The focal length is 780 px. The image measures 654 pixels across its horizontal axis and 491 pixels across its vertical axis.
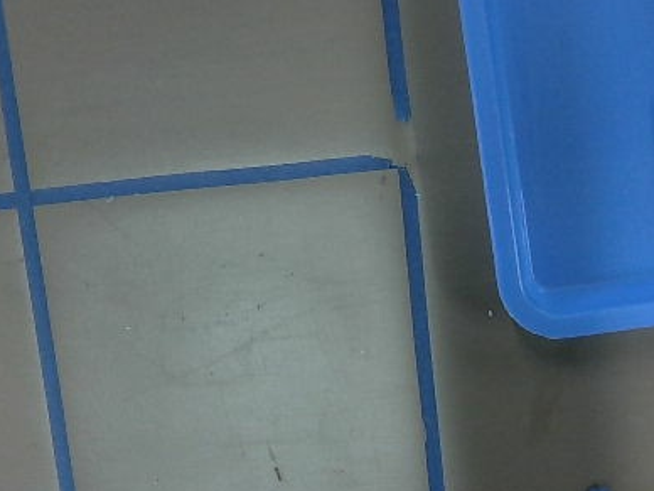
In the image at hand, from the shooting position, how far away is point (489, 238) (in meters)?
0.483

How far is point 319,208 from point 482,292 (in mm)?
116

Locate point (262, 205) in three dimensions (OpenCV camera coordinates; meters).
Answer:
(-0.040, -0.025, 0.495)

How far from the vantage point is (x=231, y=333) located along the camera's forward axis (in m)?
0.509

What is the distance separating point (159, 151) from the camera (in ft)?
1.632

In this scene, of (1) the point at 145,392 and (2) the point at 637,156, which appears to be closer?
(2) the point at 637,156

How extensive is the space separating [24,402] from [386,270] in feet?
0.819

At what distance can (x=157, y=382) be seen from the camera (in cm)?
51.8

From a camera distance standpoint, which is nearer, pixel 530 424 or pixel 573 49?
pixel 573 49

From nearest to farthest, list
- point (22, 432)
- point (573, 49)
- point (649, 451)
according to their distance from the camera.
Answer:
point (573, 49) → point (649, 451) → point (22, 432)

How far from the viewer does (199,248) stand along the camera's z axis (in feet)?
1.651

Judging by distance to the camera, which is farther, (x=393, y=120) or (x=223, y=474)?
(x=223, y=474)

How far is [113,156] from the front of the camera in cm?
50.1

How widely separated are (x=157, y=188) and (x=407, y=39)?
18.0 centimetres

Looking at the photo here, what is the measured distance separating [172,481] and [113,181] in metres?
0.198

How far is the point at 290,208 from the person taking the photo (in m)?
0.494

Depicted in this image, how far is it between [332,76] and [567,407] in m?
0.257

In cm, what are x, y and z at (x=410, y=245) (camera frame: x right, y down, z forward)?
(5.2, 0.0, 48.9)

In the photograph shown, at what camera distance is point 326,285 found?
19.62 inches

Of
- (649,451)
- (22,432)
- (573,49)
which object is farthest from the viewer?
(22,432)

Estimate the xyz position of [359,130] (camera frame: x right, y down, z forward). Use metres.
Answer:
(0.020, -0.071, 0.483)

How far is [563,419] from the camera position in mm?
494

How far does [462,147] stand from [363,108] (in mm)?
66
